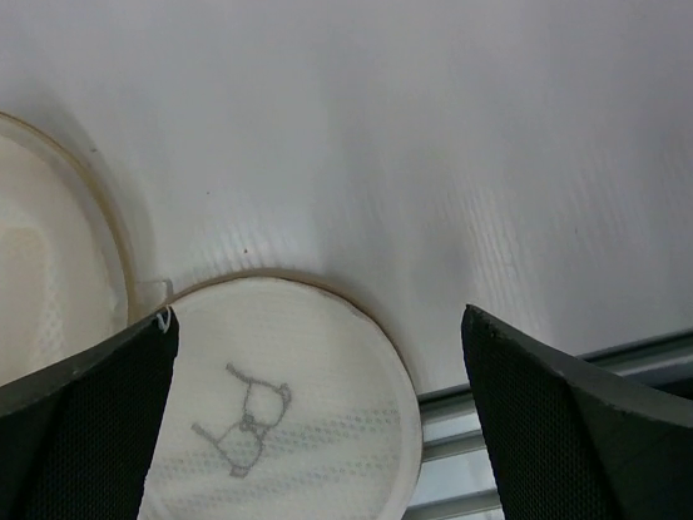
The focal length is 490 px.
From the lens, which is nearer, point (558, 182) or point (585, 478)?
point (585, 478)

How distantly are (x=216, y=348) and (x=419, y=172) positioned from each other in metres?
0.133

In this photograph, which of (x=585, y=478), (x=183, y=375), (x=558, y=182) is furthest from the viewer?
(x=183, y=375)

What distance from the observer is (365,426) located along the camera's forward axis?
241mm

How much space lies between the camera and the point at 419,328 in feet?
0.771

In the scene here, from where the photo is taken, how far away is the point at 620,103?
21.6 centimetres

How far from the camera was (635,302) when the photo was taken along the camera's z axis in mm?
223

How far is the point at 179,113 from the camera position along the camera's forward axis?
0.783ft

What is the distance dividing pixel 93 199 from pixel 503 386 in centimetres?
21.6

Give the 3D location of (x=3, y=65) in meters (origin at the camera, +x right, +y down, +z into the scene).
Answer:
(-0.182, -0.103, 0.247)

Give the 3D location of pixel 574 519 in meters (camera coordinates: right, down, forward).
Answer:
(0.040, 0.046, 0.088)

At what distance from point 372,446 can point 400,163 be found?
137 mm

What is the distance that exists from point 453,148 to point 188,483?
216 mm

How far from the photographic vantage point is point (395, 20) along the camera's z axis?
22.4cm

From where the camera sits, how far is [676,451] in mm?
63

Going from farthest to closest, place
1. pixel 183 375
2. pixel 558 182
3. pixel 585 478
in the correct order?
1. pixel 183 375
2. pixel 558 182
3. pixel 585 478

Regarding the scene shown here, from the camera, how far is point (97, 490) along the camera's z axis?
0.316 feet

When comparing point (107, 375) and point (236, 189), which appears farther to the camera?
point (236, 189)

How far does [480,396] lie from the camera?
14.0 centimetres

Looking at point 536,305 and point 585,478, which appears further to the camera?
point 536,305

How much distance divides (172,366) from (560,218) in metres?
0.176

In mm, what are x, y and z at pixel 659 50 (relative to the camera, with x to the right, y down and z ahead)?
(135, -90, 213)

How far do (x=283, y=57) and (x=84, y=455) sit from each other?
19.4 centimetres
